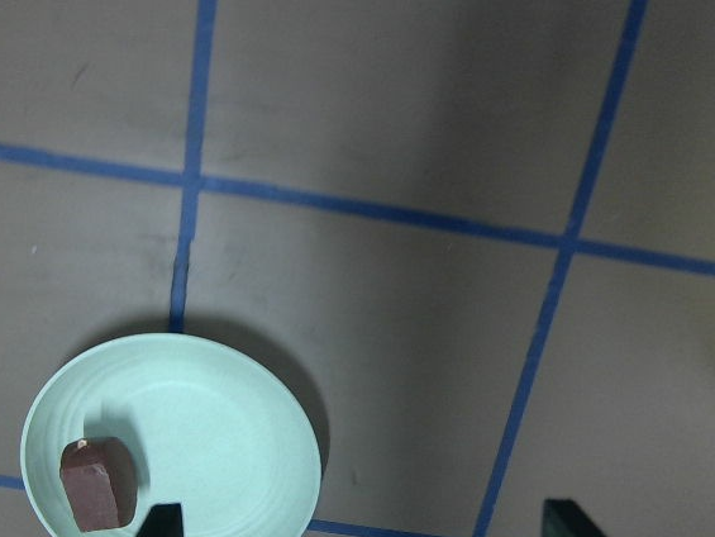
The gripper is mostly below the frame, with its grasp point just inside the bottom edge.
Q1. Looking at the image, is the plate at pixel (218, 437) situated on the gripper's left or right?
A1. Hmm, left.

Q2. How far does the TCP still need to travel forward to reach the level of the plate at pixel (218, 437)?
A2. About 241 millimeters along the axis.

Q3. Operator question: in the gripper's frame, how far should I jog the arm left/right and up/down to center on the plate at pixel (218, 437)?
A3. Move the gripper 79 millimeters left and 59 millimeters down.

